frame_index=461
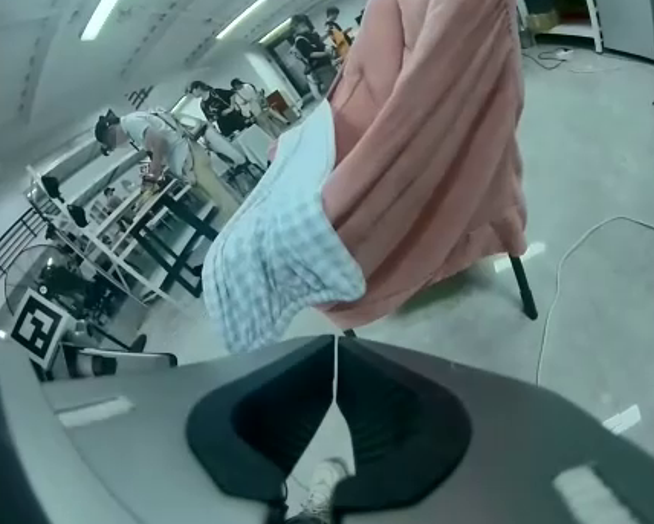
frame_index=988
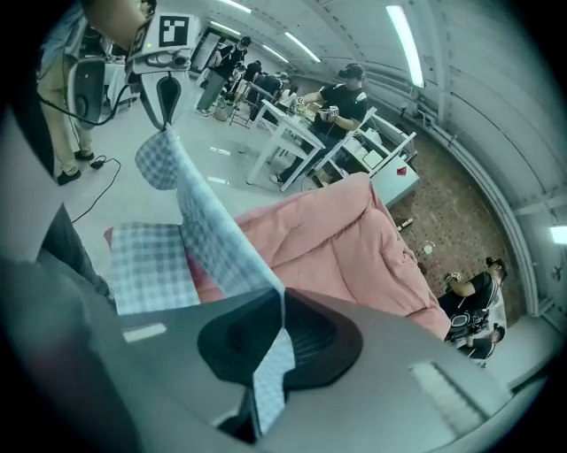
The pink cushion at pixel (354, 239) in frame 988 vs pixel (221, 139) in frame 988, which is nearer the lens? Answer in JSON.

{"answer": "pink cushion at pixel (354, 239) in frame 988"}

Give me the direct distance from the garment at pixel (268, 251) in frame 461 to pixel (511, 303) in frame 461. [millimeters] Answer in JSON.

{"answer_mm": 677}

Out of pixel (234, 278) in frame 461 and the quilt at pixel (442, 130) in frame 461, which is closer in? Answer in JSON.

{"answer": "quilt at pixel (442, 130) in frame 461"}

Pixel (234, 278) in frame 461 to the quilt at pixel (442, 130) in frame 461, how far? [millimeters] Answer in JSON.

{"answer_mm": 302}

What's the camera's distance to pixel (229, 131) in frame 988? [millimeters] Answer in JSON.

{"answer_mm": 1956}

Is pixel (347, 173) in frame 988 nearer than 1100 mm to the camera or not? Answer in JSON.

{"answer": false}

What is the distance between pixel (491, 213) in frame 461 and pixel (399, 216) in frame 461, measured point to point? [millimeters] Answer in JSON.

{"answer_mm": 176}

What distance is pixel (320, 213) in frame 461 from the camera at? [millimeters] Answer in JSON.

{"answer_mm": 251}

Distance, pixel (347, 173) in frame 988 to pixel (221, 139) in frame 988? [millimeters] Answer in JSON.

{"answer_mm": 2305}

